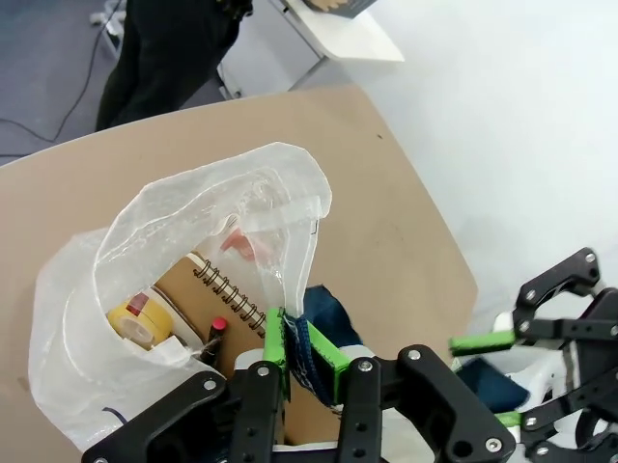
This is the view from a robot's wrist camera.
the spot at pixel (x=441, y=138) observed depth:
127.3cm
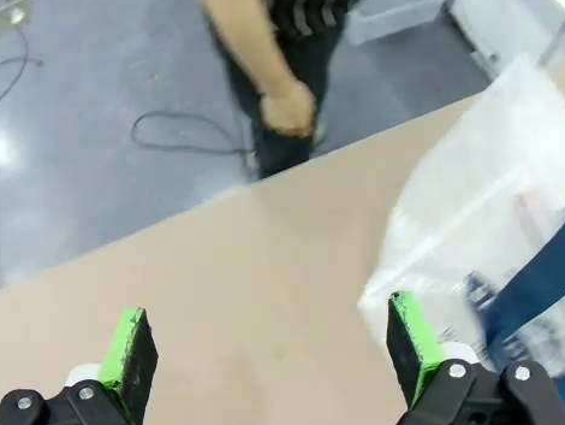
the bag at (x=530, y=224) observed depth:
29.4cm
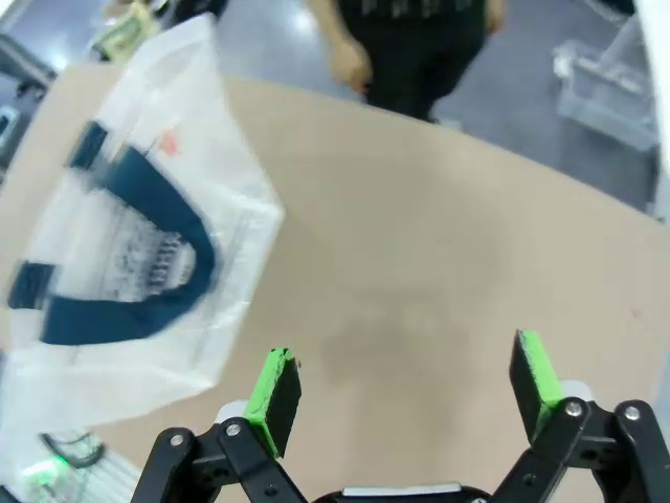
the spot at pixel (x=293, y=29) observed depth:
162.1cm
